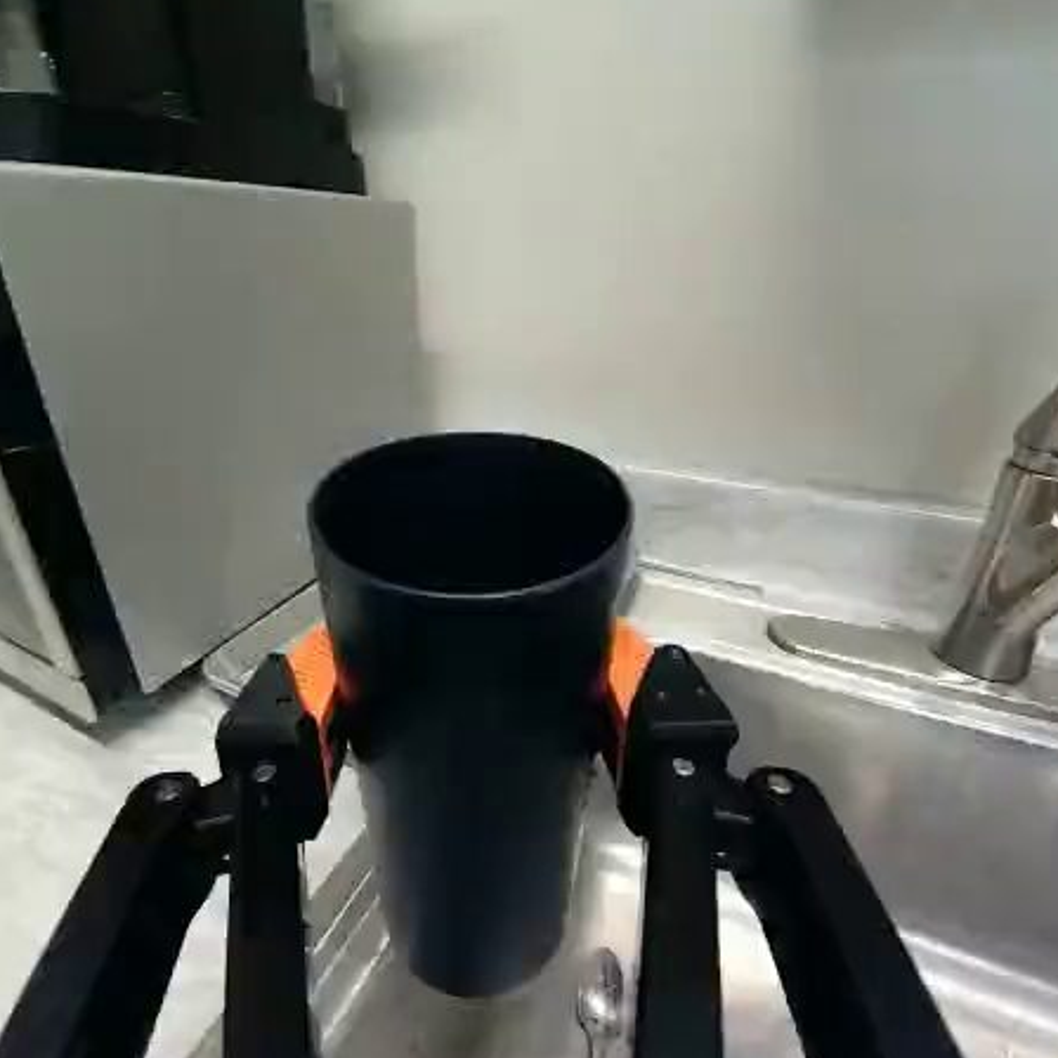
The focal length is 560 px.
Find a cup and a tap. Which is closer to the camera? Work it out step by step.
Cup: pixel (471, 549), depth ~ 18.4 cm
Tap: pixel (1047, 549), depth ~ 32.2 cm
Comparison: 18.4 < 32.2
Answer: cup
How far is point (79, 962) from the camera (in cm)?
8.8
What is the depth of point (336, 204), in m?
0.415
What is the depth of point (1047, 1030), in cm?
35.6
